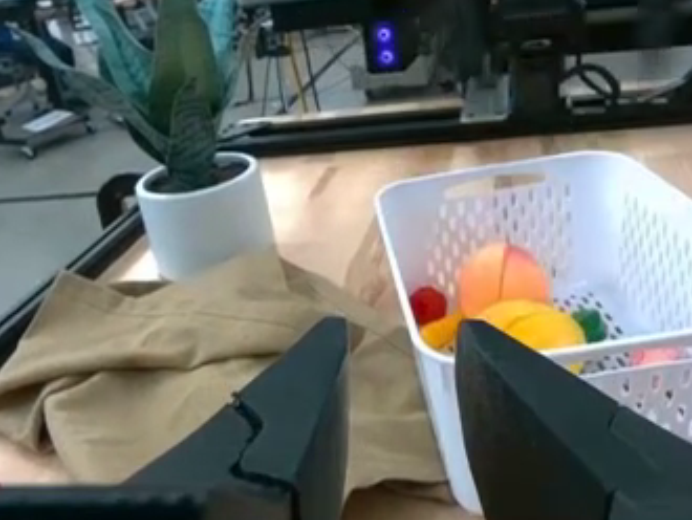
Prompt: Seen from the camera, to align the gripper with the peach-orange fruit at (504,273), should I move the peach-orange fruit at (504,273) right or left?
Response: Left.

Prompt: Nudging the tupperware at (598,294) sideways with fingers on its left side in the camera's view: toward the gripper or away from the gripper?
Response: Away from the gripper.

Prompt: Which edge of the photo, right or left, is the tupperware at (598,294) nearer to?
Response: Right.

